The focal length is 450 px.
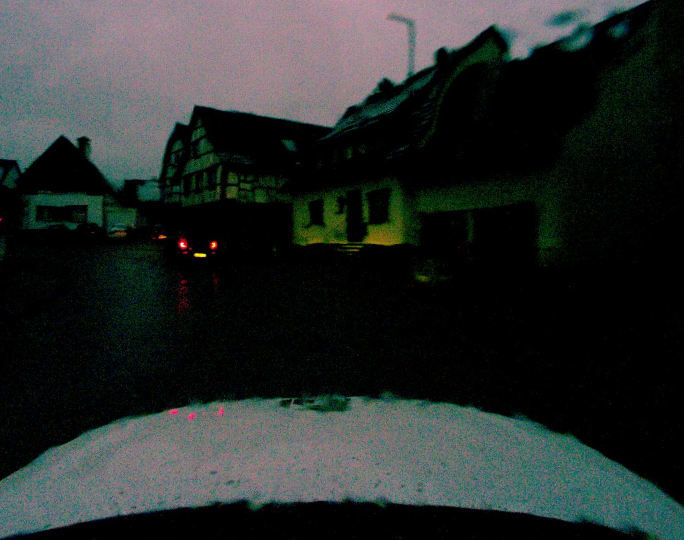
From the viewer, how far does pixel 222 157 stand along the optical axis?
25082 millimetres

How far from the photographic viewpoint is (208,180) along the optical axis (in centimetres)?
2673

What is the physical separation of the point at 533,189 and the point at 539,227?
1027 mm

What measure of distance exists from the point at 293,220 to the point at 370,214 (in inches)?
315

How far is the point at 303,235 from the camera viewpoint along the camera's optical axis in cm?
2493

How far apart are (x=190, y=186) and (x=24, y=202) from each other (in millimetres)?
16278

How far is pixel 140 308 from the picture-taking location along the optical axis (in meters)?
9.05

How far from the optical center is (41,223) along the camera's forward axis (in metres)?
40.0

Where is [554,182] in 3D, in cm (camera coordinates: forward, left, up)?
(1173, -529, 221)

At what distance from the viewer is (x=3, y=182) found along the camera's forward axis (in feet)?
43.4

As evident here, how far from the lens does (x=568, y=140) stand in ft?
37.8

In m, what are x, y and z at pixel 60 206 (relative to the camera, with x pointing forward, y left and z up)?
(40.36, 26.50, 5.90)

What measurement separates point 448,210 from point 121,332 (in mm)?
11207

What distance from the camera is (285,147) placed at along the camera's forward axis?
93.7 ft

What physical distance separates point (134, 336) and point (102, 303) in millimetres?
4045

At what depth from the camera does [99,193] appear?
41.5 metres

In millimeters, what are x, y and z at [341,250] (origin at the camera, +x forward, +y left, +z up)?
(20353, 128, 888)

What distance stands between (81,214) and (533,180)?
41645 mm
